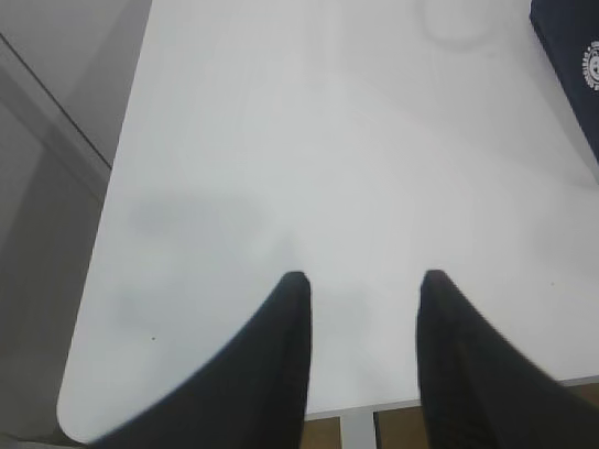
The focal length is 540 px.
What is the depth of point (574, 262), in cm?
36.5
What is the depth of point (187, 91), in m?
0.53
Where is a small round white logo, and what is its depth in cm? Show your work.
Location: (597, 65)
Opposite edges: (597, 41), (597, 90)
Apparent size = 90 - 41 = 49 px
Actual size ≈ 3.5 cm
Distance = focal length · actual size / apparent size = 540 · 3.5 / 49 = 38.6 cm
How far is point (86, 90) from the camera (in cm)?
79.3
